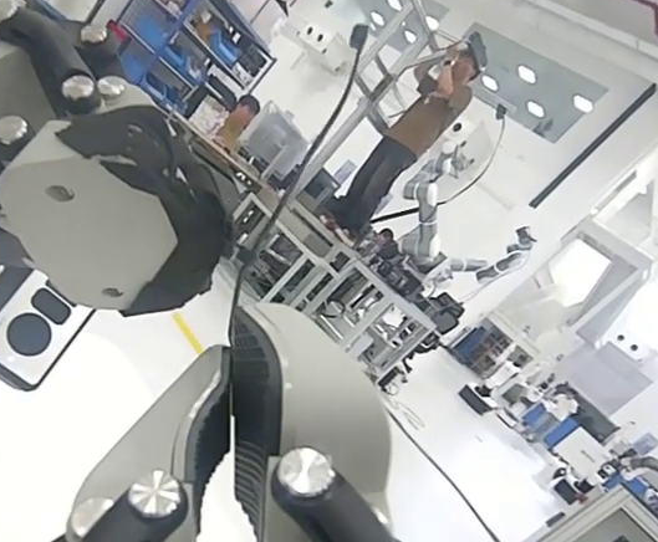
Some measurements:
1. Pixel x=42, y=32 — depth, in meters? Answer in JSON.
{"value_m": 0.14}
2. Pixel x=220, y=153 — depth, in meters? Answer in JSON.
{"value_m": 4.08}
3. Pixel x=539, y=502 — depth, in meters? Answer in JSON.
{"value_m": 5.15}
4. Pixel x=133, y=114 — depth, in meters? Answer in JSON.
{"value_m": 0.11}
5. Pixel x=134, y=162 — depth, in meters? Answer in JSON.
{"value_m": 0.11}
